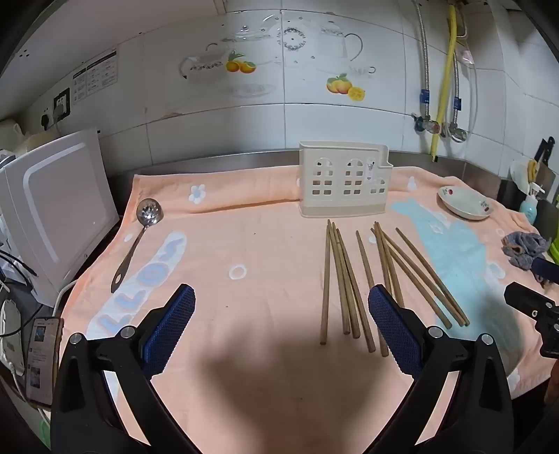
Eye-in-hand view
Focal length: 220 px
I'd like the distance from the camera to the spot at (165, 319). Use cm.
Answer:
It's 7.5 cm away.
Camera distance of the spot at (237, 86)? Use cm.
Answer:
The spot at (237, 86) sits about 39.1 cm away.
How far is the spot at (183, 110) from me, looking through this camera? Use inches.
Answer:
Approximately 15.7 in.
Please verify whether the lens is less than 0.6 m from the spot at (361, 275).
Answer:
Yes
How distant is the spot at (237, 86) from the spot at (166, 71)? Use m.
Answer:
My estimate is 0.177 m.
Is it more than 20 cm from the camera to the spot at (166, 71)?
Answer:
Yes
